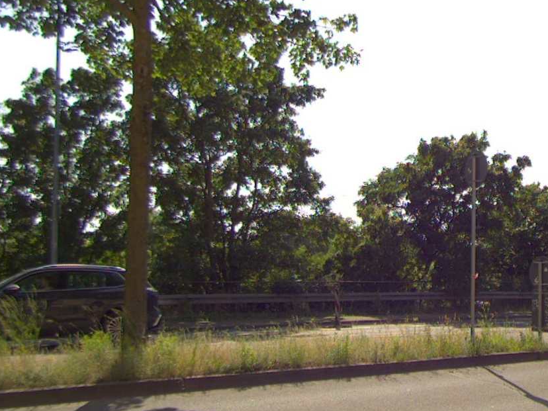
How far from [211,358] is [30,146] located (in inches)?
588

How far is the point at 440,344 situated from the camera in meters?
9.65

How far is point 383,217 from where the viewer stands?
26.4 meters

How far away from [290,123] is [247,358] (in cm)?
1794

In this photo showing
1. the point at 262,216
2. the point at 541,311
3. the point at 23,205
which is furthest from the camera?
the point at 262,216

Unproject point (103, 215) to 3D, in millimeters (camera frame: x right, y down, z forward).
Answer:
(-5265, 366, 22671)

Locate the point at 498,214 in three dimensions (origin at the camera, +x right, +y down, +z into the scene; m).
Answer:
(10.04, 0.28, 28.23)

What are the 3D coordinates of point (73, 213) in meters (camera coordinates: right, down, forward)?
(-6.19, 0.32, 22.79)

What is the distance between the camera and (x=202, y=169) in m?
26.9

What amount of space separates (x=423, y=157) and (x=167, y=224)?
443 inches

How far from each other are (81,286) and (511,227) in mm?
21441

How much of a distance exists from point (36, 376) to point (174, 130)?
16651 millimetres

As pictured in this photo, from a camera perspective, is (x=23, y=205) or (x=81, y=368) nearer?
(x=81, y=368)

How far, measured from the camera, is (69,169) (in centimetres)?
2561

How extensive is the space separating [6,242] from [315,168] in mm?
11269

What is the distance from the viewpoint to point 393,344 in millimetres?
9443

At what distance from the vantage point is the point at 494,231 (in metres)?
29.5

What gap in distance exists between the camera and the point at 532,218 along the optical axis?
33887 millimetres

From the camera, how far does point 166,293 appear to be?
14932 millimetres

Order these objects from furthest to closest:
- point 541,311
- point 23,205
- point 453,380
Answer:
point 23,205 > point 541,311 > point 453,380

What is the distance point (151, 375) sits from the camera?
7711 millimetres

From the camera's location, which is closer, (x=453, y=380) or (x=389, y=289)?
(x=453, y=380)

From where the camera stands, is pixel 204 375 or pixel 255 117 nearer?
pixel 204 375
